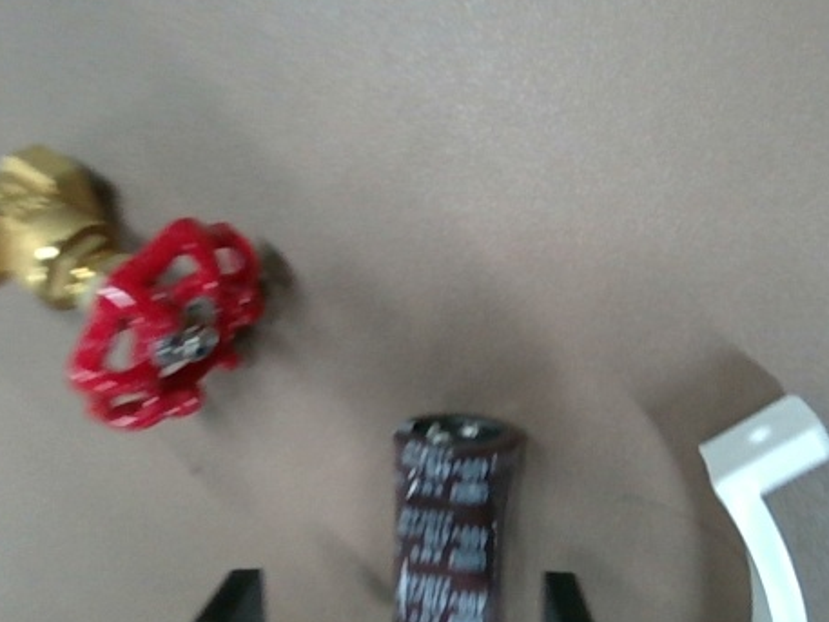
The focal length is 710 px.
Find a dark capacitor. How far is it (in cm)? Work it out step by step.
Position in the image: (454, 579)
Edges: (396, 554), (501, 556)
Apparent size = √((501 − 396)² + (556 − 554)²) = 105 px
Physical size ≈ 2.4 cm
Depth = focal length × physical size / apparent size = 710 × 2.4 / 105 = 16.2 cm
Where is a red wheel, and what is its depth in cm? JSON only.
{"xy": [156, 316], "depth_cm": 14.1}
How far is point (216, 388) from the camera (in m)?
0.189
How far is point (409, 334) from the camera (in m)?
0.177
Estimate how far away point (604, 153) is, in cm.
16.2
